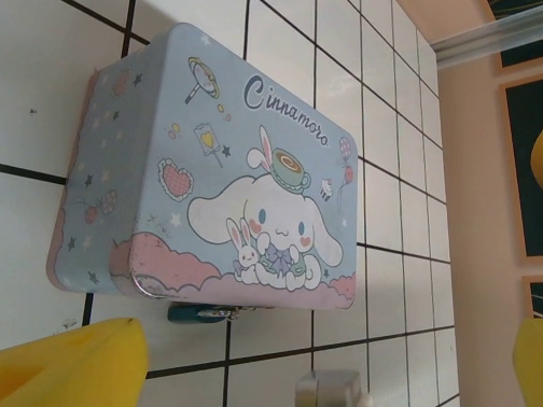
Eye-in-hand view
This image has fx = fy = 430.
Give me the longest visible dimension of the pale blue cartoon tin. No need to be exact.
18 cm
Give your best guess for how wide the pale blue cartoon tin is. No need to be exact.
13 cm
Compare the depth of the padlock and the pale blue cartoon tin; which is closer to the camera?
the pale blue cartoon tin
